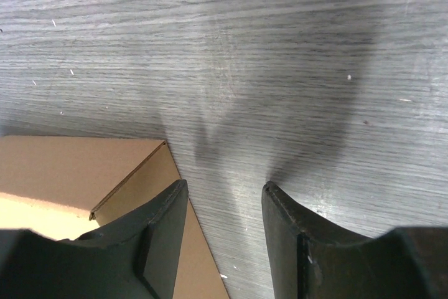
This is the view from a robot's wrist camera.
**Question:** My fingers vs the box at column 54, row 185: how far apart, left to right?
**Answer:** 3.6 in left.

